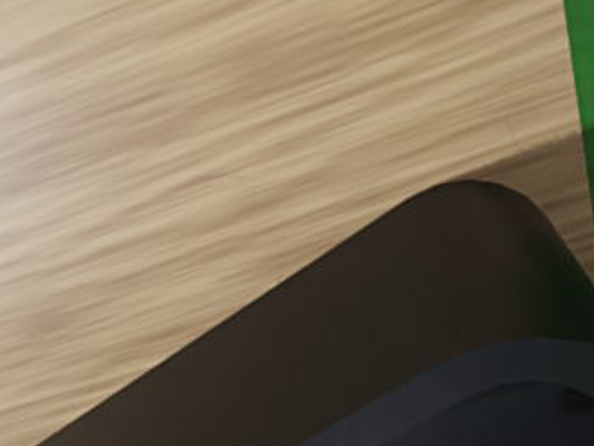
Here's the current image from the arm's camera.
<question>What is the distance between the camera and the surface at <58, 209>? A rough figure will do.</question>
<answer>Approx. 0.12 meters</answer>
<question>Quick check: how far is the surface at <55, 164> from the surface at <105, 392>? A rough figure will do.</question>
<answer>Approx. 0.05 meters</answer>
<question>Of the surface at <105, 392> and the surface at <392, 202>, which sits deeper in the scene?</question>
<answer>The surface at <105, 392></answer>
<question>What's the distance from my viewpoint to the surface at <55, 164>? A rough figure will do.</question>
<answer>Approx. 0.12 meters</answer>
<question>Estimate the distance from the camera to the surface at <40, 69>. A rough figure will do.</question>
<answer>Approx. 0.11 meters</answer>
